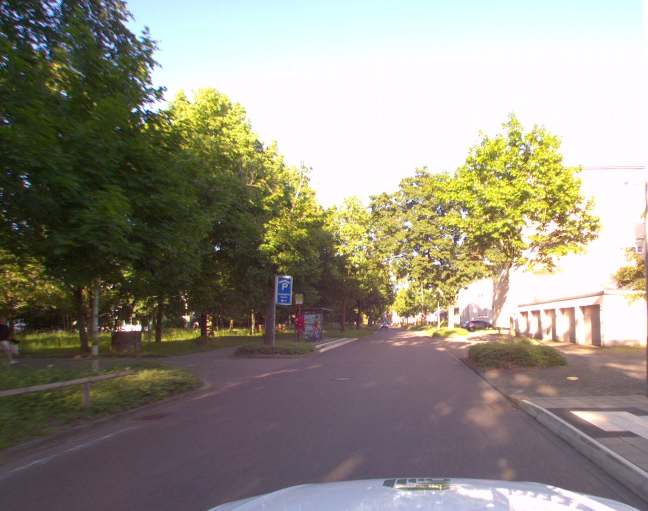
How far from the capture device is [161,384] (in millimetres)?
9425

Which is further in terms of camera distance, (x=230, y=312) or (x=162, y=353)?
(x=230, y=312)

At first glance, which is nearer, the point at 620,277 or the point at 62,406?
the point at 62,406

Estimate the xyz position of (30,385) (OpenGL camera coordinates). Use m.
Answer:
(-4.70, -2.18, -7.72)

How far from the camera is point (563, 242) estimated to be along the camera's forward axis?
1408 centimetres

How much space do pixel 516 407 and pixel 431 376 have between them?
461 centimetres

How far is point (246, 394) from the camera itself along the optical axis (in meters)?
10.2

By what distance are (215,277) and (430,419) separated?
60.0ft

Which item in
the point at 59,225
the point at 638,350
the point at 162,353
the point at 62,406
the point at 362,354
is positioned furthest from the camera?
the point at 162,353

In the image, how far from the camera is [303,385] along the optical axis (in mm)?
10916

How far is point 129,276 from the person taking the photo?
9541mm

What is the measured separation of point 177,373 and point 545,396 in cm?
833

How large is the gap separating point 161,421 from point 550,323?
22971mm

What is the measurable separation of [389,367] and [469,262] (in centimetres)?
2750

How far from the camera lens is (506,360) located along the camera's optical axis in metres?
11.7

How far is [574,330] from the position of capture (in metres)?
19.5

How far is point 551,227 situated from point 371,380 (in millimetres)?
9006

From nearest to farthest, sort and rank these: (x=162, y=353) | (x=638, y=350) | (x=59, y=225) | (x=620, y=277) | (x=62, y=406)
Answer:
1. (x=62, y=406)
2. (x=59, y=225)
3. (x=638, y=350)
4. (x=162, y=353)
5. (x=620, y=277)

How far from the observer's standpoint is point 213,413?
8.21 metres

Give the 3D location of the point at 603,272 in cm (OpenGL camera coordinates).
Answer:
(2544, -118, -3367)

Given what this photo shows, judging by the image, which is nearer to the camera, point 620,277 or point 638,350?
point 638,350

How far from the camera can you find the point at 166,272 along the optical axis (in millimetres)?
10899

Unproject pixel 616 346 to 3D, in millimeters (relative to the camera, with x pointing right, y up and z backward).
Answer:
(12504, -3705, -15245)
